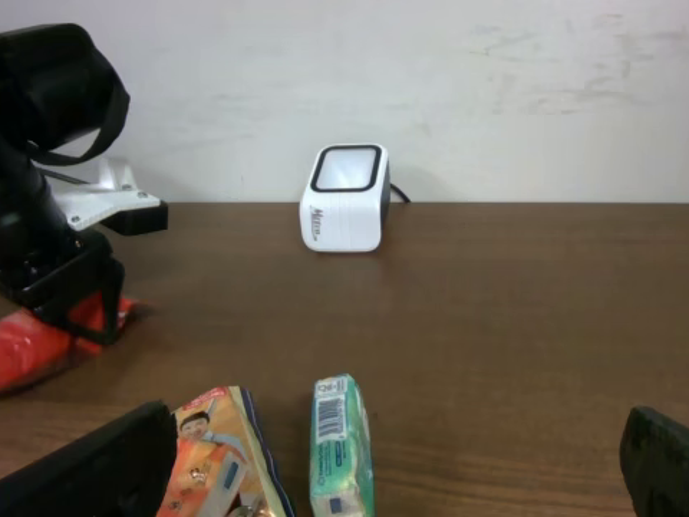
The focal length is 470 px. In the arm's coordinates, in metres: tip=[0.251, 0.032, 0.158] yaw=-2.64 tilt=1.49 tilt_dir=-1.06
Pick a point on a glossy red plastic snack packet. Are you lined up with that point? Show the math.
Glossy red plastic snack packet: at (16, 351)
Going straight down, the gripper lands: below the image
Gap right in the image ≈ -0.286 m
Gap up in the image ≈ 0.189 m
Image right, in the arm's axes = (cos(yaw), sin(yaw)) = (cos(-2.64), sin(-2.64)) = (-0.877, -0.481)
Image up, in the arm's axes = (-sin(yaw), cos(yaw)) = (0.481, -0.877)
Move = gap right × image right + gap up × image up = -0.286 × (-0.877, -0.481) + 0.189 × (0.481, -0.877) = (0.342, -0.028) m
Goal = tip + move = (0.251, 0.032) + (0.342, -0.028) = (0.593, 0.004) m
Distance to move = √(0.342² + (-0.028)²) = 0.343 m
Lined up (within 0.02 m)? 0.343 ≥ 0.02, so no
